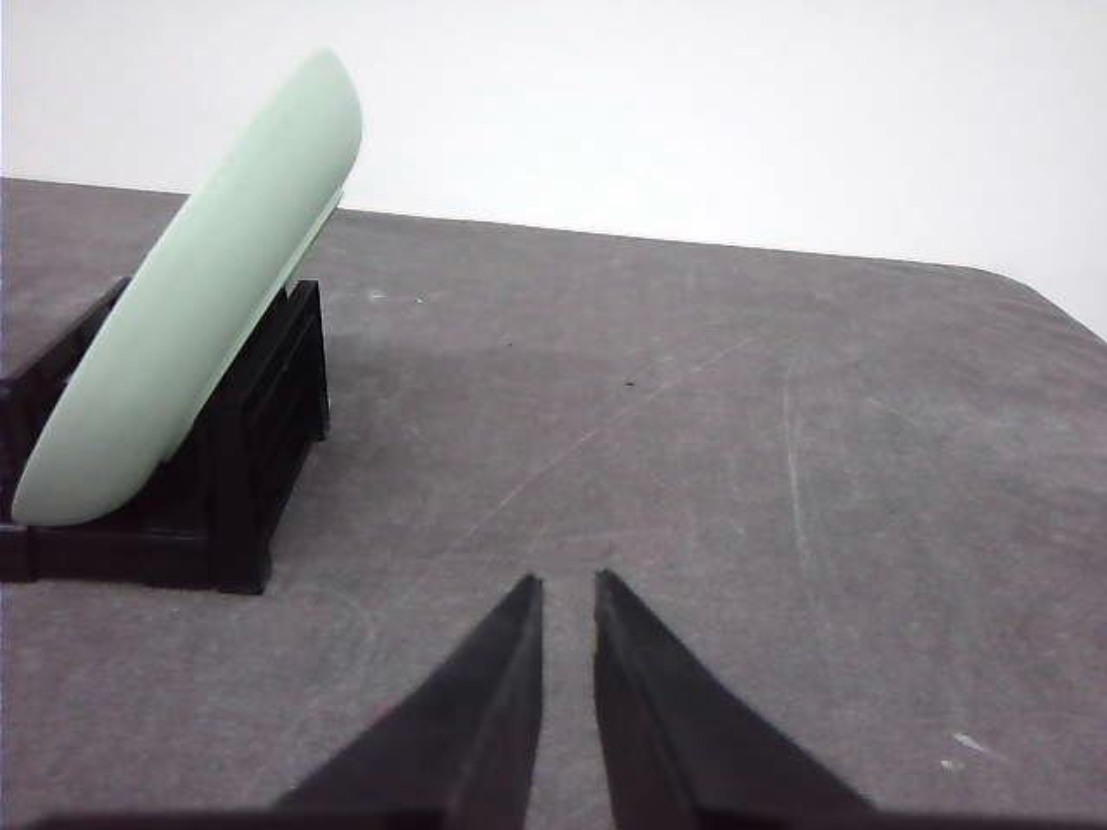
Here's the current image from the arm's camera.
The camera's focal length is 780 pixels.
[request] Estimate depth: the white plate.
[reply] Around 0.211 metres.
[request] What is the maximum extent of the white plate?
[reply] It comes to about 0.173 metres.
